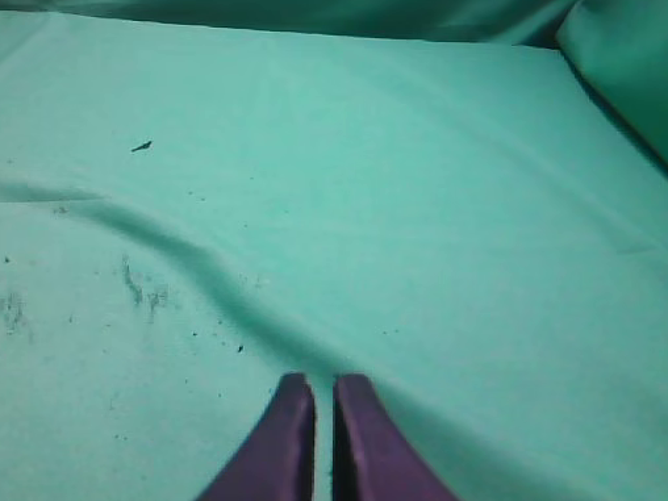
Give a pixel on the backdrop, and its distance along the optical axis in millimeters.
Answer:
[666, 67], 446 millimeters

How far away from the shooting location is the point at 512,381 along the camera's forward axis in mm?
298

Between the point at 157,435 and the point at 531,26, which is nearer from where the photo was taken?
the point at 157,435

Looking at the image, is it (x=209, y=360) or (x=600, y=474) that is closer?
(x=600, y=474)

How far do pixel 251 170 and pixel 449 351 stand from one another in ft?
0.656

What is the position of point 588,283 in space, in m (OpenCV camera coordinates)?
(0.138, 0.018, 0.355)

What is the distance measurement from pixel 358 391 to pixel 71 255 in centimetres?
29.7

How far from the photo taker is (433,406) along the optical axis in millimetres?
286

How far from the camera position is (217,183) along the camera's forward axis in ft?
1.400

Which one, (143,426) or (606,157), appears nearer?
(143,426)

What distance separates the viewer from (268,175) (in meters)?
0.436

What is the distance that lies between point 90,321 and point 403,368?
0.156 m

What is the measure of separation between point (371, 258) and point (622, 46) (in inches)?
11.82

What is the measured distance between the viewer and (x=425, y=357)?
309mm

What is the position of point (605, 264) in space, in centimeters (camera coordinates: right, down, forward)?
(15.3, 0.8, 36.8)

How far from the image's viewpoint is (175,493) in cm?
25.1

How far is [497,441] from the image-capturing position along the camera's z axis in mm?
273

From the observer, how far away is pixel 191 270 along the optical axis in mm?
356
